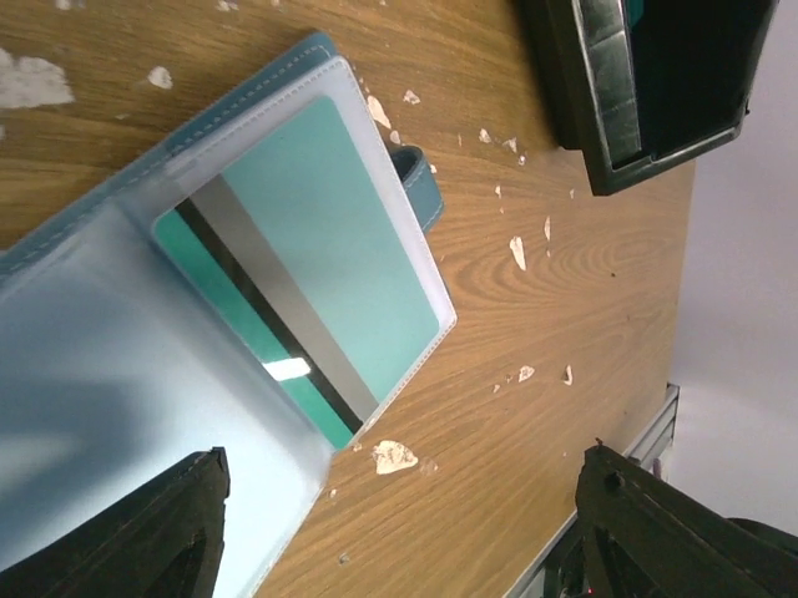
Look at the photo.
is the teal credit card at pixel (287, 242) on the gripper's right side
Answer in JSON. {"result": false}
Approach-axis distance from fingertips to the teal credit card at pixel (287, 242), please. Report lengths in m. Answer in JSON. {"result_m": 0.044}
